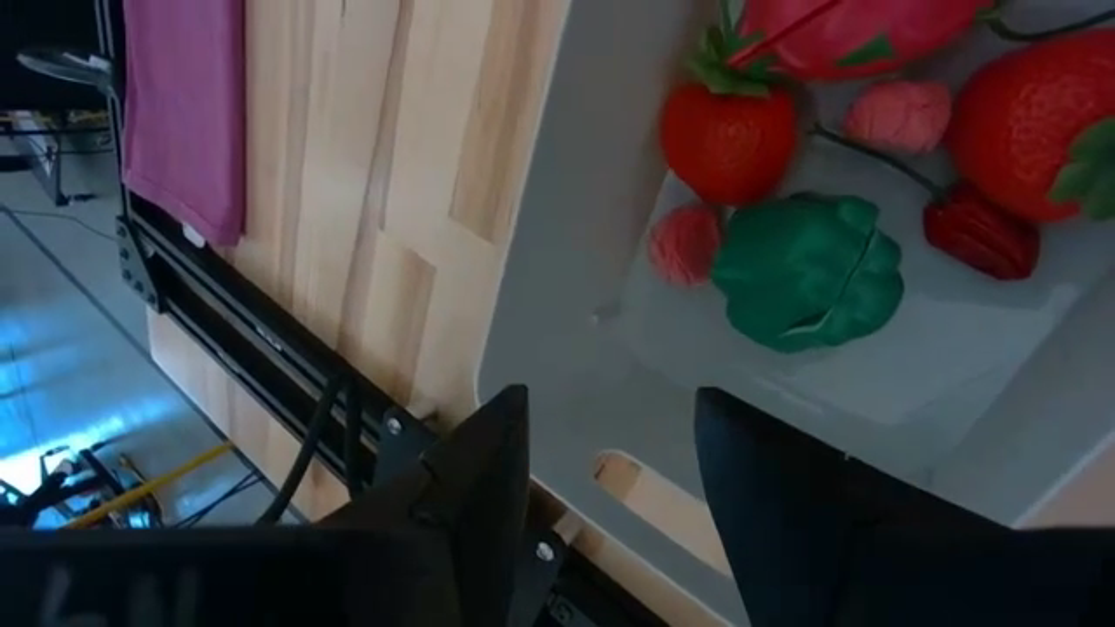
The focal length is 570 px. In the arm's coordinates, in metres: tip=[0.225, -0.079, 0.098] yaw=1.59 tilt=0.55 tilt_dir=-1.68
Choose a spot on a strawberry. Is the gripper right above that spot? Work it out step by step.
Strawberry: pixel (1032, 129)
Going straight down, the gripper lands at: (725, 322)
Gap right in the picture ≈ 0.065 m
Gap up in the picture ≈ 0.054 m
Picture right, in the arm's axes = (cos(yaw), sin(yaw)) = (cos(1.59), sin(1.59)) = (-0.019, 1.000)
Picture up, in the arm's axes = (-sin(yaw), cos(yaw)) = (-1.000, -0.019)
Move = gap right × picture right + gap up × picture up = 0.065 × (-0.019, 1.000) + 0.054 × (-1.000, -0.019) = (-0.055, 0.064) m
New position = tip + move = (0.225, -0.079) + (-0.055, 0.064) = (0.170, -0.015) m
Length of the move = √((-0.055)² + 0.064²) = 0.084 m
Lined up (within 0.02 m)? 0.084 ≥ 0.02, so no
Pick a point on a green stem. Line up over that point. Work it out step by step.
Green stem: pixel (819, 131)
Going straight down, the gripper lands at: (725, 322)
Gap right in the picture ≈ 0.017 m
Gap up in the picture ≈ 0.056 m
Picture right, in the arm's axes = (cos(yaw), sin(yaw)) = (cos(1.59), sin(1.59)) = (-0.019, 1.000)
Picture up, in the arm's axes = (-sin(yaw), cos(yaw)) = (-1.000, -0.019)
Move = gap right × picture right + gap up × picture up = 0.017 × (-0.019, 1.000) + 0.056 × (-1.000, -0.019) = (-0.056, 0.016) m
New position = tip + move = (0.225, -0.079) + (-0.056, 0.016) = (0.169, -0.063) m
Length of the move = √((-0.056)² + 0.016²) = 0.058 m
Lined up before the move (within 0.02 m)? 0.058 ≥ 0.02, so no
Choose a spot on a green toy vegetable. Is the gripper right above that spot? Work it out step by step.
Green toy vegetable: pixel (807, 277)
Going straight down, the gripper lands at: (725, 322)
Gap right in the picture ≈ 0.023 m
Gap up in the picture ≈ 0.019 m
Picture right, in the arm's axes = (cos(yaw), sin(yaw)) = (cos(1.59), sin(1.59)) = (-0.019, 1.000)
Picture up, in the arm's axes = (-sin(yaw), cos(yaw)) = (-1.000, -0.019)
Move = gap right × picture right + gap up × picture up = 0.023 × (-0.019, 1.000) + 0.019 × (-1.000, -0.019) = (-0.019, 0.023) m
New position = tip + move = (0.225, -0.079) + (-0.019, 0.023) = (0.206, -0.056) m
Length of the move = √((-0.019)² + 0.023²) = 0.030 m
Lined up (within 0.02 m)? 0.030 ≥ 0.02, so no
